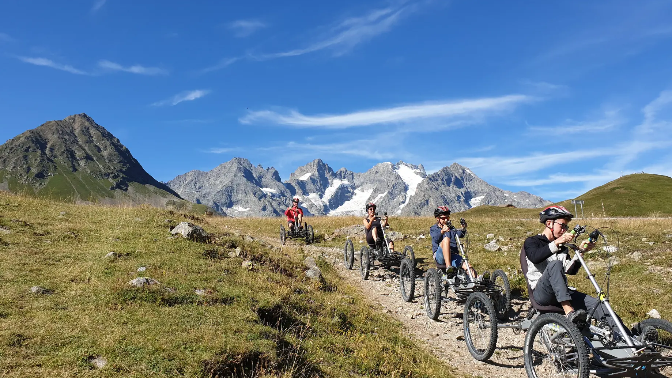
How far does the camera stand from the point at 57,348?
4441 mm

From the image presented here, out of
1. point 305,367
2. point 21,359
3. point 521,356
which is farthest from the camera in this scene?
point 521,356

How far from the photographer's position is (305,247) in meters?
19.1

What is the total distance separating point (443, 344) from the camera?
7.24 m

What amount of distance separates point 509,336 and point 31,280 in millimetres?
8994

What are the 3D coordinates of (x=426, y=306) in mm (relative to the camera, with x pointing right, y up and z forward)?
(2124, -2792, 8758)

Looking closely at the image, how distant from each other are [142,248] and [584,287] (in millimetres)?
11001

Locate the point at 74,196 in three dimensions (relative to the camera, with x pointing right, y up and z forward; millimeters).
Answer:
(-11050, -326, 15455)

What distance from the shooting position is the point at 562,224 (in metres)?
5.98

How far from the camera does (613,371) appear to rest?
464 centimetres

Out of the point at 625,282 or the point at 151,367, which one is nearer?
the point at 151,367

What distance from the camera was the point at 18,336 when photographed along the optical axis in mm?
4507

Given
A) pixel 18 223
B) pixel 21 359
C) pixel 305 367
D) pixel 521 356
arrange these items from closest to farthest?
1. pixel 21 359
2. pixel 305 367
3. pixel 521 356
4. pixel 18 223

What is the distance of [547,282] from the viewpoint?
18.4 ft

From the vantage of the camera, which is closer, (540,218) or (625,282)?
(540,218)

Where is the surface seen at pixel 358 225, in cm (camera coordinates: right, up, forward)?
(142, -227, 2320)

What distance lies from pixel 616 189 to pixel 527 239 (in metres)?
77.9

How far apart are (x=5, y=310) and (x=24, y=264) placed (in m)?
2.37

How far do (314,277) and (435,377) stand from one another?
5403 millimetres

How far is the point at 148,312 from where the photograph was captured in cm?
576

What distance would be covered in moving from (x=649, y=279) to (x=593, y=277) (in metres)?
6.31

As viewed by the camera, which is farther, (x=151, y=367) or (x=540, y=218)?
(x=540, y=218)

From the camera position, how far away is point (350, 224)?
24.9m
